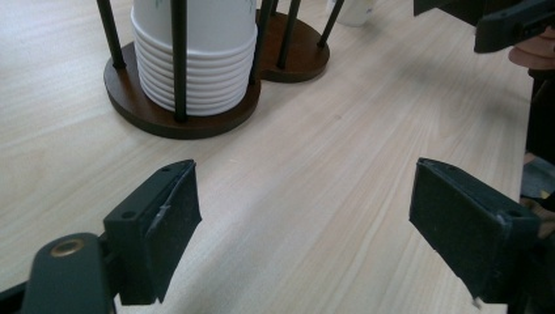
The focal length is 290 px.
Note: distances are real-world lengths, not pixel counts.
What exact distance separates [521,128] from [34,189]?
0.402 metres

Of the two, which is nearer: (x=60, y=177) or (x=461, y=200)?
(x=461, y=200)

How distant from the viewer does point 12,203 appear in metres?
0.135

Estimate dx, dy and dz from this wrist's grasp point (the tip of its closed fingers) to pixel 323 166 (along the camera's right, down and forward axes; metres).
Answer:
(0.022, -0.001, 0.082)

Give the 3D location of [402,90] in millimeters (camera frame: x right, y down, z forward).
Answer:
(124, -66, 281)

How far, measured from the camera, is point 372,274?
0.155 metres

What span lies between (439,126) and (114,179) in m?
0.261

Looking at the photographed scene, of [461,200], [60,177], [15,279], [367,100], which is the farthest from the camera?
[367,100]

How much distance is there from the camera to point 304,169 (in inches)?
7.48

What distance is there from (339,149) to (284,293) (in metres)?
0.109

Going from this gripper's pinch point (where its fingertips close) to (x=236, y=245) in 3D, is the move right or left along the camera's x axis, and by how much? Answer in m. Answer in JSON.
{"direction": "left", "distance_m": 0.031}

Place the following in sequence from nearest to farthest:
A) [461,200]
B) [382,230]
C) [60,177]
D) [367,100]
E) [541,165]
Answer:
[461,200]
[60,177]
[382,230]
[367,100]
[541,165]

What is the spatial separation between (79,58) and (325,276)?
0.225 metres

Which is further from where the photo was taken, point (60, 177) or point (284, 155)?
point (284, 155)

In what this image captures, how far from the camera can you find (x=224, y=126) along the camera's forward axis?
0.613 ft

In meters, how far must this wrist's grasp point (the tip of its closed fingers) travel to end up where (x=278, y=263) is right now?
0.059

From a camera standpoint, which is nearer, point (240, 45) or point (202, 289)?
point (202, 289)

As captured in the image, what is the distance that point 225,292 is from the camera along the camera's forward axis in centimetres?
13.3

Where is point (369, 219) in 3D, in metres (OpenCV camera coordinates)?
(0.057, 0.039, 0.177)

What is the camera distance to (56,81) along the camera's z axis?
0.188 metres

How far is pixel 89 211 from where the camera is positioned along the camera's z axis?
0.464 feet

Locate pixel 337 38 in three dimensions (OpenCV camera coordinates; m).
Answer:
(0.067, -0.134, 0.318)

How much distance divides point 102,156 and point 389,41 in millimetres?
333

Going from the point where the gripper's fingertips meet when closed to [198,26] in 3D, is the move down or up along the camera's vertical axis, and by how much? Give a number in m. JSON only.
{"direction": "up", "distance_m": 0.072}

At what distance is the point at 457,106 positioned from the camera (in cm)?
28.7

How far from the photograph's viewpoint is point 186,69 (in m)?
0.154

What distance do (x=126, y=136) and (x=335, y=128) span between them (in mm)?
147
